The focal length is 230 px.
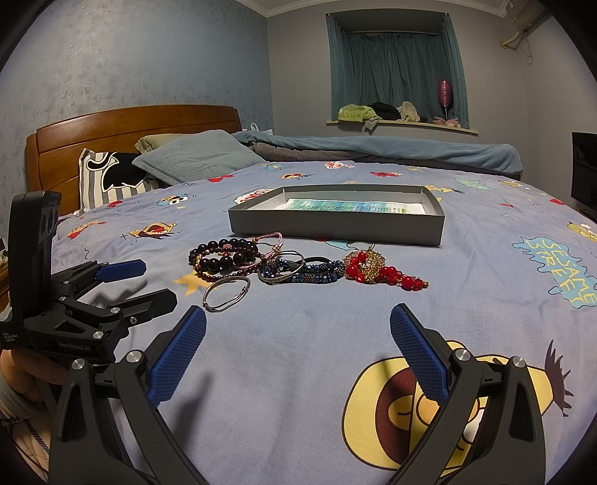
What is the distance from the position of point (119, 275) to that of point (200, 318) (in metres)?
0.157

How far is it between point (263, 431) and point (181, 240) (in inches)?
11.97

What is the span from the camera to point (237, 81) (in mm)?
1750

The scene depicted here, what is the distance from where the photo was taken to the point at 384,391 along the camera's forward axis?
97 millimetres

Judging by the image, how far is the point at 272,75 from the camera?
2154mm

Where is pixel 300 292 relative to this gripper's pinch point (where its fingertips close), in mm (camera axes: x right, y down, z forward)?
(3, 1, 52)

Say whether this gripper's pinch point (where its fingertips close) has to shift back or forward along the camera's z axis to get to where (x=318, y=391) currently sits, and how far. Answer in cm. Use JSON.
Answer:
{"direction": "back", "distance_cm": 2.6}

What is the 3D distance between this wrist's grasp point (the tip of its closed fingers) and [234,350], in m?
0.052

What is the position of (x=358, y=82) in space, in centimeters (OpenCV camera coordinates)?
(77.6, -199.9, 222.4)

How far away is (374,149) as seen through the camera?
111.5 centimetres

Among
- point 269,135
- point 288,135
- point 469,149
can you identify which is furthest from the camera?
point 288,135

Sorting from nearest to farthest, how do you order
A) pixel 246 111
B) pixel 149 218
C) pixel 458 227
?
pixel 458 227 < pixel 149 218 < pixel 246 111

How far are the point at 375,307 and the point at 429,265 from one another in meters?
0.085

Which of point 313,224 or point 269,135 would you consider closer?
point 313,224

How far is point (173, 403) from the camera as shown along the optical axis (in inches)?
3.80

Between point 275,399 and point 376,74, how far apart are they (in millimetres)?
3192

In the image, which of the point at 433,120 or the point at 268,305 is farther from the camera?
the point at 433,120

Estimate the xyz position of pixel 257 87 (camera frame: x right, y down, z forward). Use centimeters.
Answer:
(-41.0, -169.4, 201.7)

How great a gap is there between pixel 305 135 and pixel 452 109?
182.2 cm

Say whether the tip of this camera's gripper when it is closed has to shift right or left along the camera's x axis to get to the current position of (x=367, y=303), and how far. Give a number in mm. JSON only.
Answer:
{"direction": "right", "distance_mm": 51}

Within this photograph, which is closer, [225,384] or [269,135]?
[225,384]

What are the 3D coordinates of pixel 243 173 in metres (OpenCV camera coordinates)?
(-0.225, -0.310, 0.942)

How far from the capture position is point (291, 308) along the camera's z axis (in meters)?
0.165

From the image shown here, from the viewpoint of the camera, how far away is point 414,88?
2.038 meters

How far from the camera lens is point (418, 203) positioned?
375 mm

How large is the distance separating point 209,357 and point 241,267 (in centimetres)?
11.1

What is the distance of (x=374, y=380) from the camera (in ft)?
0.340
